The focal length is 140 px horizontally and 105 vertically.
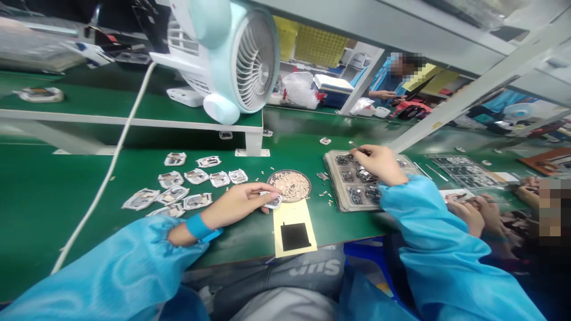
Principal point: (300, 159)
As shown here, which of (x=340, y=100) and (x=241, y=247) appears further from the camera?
(x=340, y=100)

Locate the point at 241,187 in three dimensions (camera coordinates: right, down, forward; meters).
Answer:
(-0.108, 0.069, 0.256)

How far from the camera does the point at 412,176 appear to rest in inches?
11.83

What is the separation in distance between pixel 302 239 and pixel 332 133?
35.85 inches

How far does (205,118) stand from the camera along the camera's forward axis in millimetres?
307

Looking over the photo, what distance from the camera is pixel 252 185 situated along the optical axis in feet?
0.884

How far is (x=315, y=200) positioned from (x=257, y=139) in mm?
256

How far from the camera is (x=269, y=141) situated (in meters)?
0.903

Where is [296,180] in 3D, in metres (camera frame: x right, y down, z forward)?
(-0.009, 0.076, 0.384)

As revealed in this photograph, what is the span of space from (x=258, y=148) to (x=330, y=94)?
0.668 m

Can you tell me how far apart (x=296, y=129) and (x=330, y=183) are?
1.989ft

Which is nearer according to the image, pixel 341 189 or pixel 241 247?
pixel 241 247

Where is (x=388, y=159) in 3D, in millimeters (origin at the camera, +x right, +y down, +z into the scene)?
(193, 2, 302)

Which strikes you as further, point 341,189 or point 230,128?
point 341,189

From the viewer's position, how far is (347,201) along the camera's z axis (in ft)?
1.074

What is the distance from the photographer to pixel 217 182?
0.336 metres

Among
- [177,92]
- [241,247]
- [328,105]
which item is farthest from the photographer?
[328,105]

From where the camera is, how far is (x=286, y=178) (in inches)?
14.86

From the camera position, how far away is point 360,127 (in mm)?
1018

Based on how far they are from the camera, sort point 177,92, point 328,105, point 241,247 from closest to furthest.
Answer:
point 241,247, point 177,92, point 328,105

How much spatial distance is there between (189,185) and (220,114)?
0.233 meters

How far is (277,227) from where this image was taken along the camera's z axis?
0.957ft

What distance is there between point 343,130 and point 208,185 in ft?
3.043
